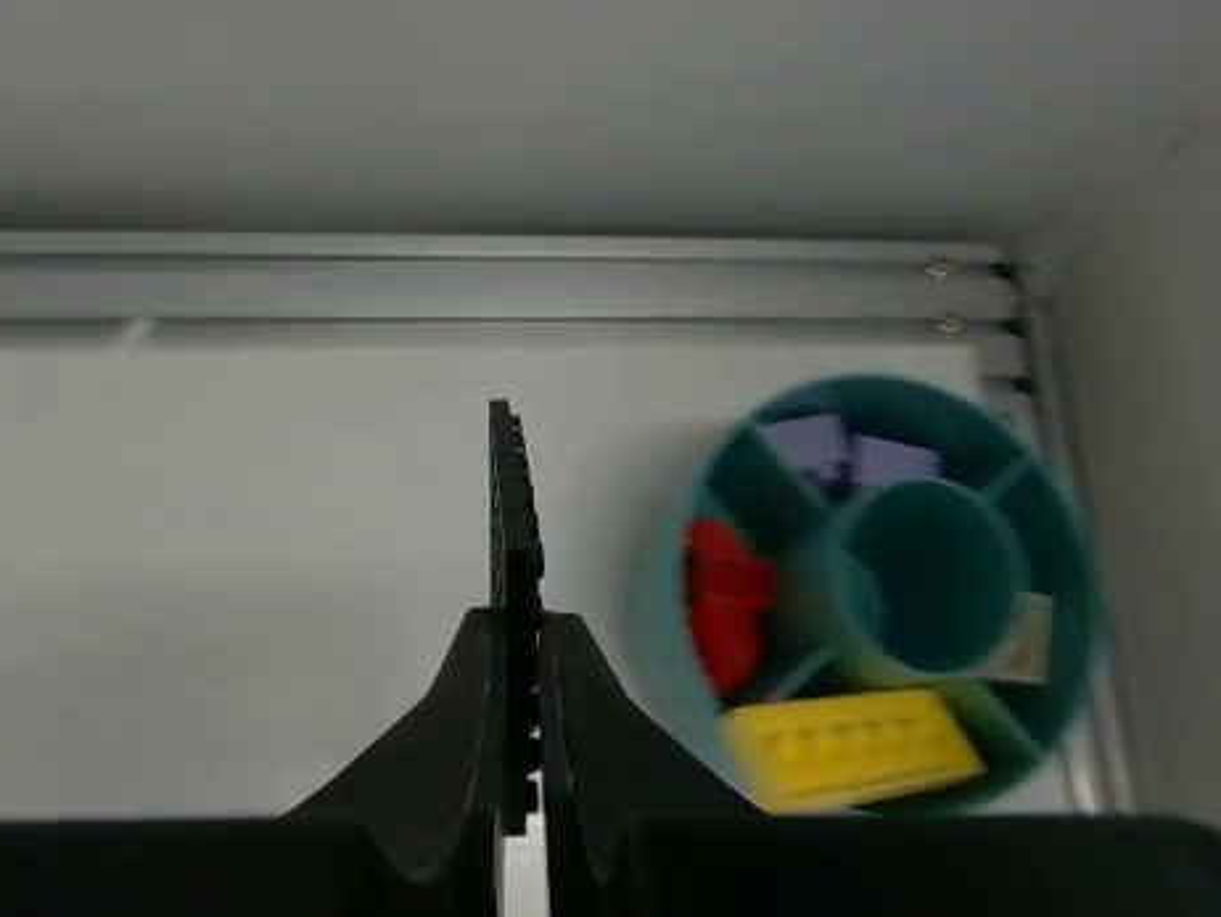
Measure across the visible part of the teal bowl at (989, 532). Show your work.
Real size ≈ 15.5 cm
Opposite edges: (642, 550), (1099, 634)
Apparent size = √((1099 - 642)² + (634 - 550)²) = 465 px
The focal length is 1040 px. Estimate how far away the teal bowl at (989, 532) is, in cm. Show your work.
Distance = focal length · real size / apparent size = 1040 · 15.5 / 465 = 34.7 cm
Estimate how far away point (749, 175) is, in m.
0.447
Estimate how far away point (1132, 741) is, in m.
0.454
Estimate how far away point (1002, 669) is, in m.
0.361
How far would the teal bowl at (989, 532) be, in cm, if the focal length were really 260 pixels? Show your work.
Distance = focal length · real size / apparent size = 260 · 15.5 / 465 = 8.7 cm
